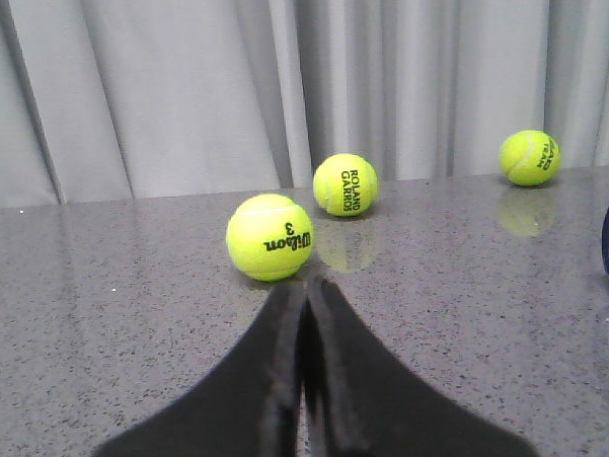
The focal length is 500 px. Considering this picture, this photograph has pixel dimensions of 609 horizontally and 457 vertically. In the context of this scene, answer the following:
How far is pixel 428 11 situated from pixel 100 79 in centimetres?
40.8

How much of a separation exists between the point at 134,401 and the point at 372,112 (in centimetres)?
48.9

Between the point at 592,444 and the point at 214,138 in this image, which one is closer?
the point at 592,444

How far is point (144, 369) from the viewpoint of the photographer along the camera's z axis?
29.9 cm

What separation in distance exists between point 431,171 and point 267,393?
62.5cm

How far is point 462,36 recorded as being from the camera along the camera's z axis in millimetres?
619

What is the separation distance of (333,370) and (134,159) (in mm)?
626

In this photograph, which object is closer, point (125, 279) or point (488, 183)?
point (125, 279)

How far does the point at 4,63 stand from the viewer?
1.956 feet

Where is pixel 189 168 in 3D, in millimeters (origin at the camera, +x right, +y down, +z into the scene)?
(-152, -79, 656)

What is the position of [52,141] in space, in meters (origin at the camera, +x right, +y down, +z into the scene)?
(-0.320, -0.111, 0.629)

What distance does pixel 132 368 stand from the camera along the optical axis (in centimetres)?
30.0

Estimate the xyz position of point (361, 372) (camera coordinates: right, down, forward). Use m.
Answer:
(0.009, 0.022, 0.078)

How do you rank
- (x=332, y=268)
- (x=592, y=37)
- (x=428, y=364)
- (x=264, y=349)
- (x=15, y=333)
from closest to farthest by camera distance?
(x=264, y=349)
(x=428, y=364)
(x=15, y=333)
(x=332, y=268)
(x=592, y=37)

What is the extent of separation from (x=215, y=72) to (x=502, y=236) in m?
0.386

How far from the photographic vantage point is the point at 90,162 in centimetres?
64.4

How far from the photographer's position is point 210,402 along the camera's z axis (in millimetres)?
69

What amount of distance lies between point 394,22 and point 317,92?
127mm

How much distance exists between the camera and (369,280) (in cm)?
38.6

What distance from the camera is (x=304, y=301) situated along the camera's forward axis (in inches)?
4.30

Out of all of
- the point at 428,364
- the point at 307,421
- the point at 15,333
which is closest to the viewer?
the point at 307,421

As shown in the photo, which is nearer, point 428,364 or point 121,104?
point 428,364

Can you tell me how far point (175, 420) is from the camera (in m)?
0.065
